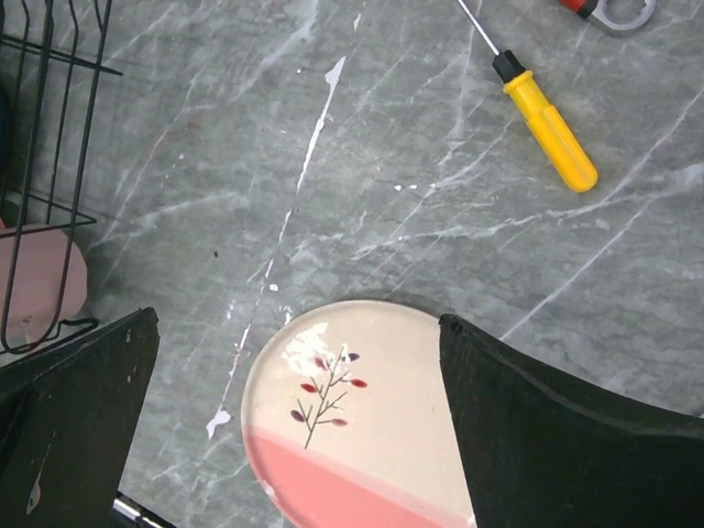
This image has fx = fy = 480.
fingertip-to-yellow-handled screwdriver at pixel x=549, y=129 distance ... 0.226 m
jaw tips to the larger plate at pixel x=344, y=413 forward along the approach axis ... 0.065 m
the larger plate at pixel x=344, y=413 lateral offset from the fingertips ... 0.030 m right
